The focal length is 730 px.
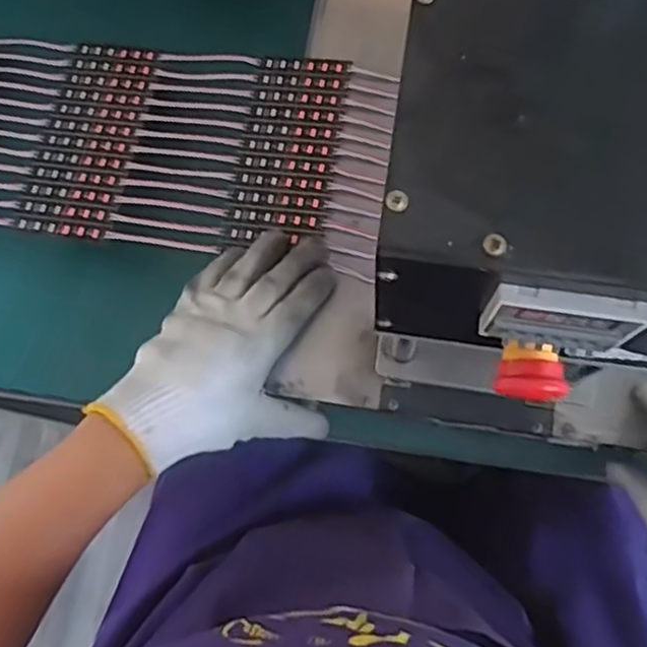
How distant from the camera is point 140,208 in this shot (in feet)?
1.825

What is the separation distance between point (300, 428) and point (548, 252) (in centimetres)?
32.9

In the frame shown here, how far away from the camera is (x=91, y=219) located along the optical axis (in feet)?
1.816

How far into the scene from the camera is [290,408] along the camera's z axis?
51.1 cm

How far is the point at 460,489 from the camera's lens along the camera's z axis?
0.696 metres

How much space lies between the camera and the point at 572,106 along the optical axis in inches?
8.61

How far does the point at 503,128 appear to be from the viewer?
0.720 feet

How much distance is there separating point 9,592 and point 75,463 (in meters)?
0.072

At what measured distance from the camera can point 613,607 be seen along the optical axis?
0.583 metres

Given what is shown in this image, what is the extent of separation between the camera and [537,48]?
22.4cm

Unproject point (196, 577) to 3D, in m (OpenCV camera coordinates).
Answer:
(-0.090, 0.178, 0.559)

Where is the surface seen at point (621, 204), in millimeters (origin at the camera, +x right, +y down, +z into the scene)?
(90, -37, 212)

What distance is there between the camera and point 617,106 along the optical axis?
217 millimetres

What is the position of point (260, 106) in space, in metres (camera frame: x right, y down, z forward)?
(-0.049, -0.176, 0.566)

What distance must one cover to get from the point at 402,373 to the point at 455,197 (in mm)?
235
